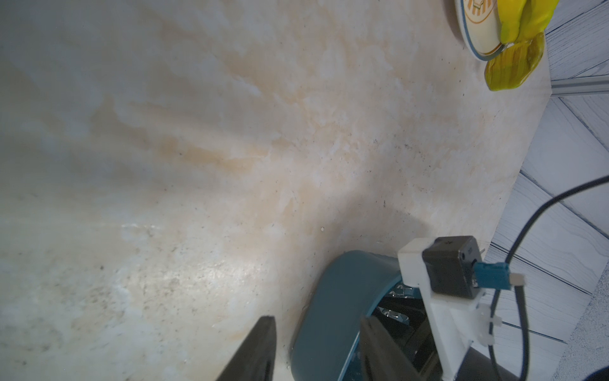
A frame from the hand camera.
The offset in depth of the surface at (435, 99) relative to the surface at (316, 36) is 4 in.
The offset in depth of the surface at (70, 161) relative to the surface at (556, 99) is -19 in.
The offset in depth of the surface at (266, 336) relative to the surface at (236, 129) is -2 in.
